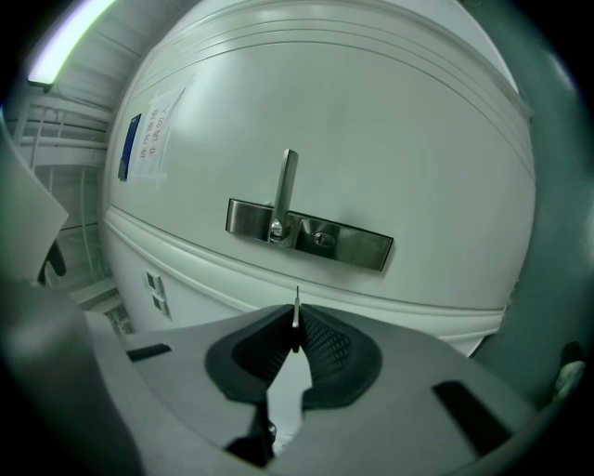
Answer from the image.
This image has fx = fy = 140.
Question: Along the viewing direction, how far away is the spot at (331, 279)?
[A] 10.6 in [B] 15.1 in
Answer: [A] 10.6 in

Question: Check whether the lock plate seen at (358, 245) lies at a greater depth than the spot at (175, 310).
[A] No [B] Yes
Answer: [A] No

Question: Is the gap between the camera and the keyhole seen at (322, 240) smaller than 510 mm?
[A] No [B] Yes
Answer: [B] Yes

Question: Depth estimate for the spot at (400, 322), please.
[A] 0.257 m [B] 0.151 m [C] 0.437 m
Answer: [A] 0.257 m

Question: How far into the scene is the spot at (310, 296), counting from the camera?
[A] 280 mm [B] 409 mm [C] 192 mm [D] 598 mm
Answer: [A] 280 mm

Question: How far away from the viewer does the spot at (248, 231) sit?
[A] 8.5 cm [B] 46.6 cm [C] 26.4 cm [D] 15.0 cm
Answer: [C] 26.4 cm

